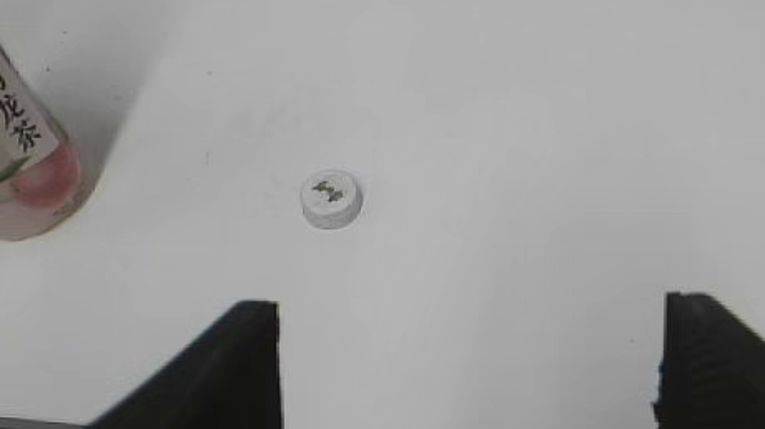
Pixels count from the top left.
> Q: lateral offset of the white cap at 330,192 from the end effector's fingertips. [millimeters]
Left: 69 mm.
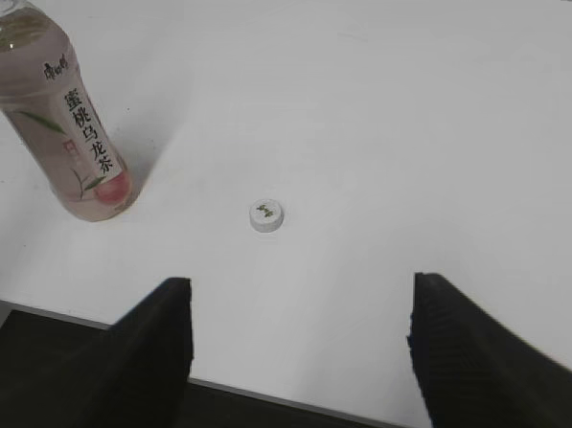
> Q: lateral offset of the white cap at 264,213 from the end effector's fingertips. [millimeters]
Left: 30 mm.
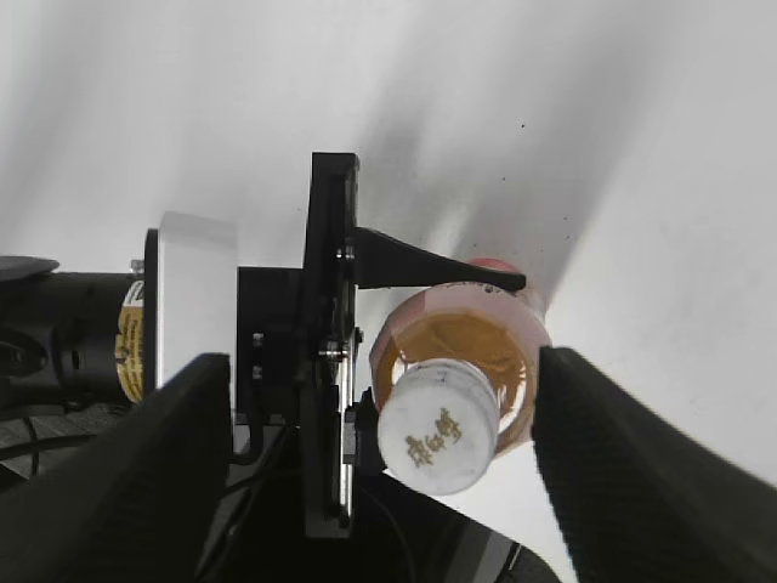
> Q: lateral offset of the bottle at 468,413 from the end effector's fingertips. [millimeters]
Right: 19 mm.
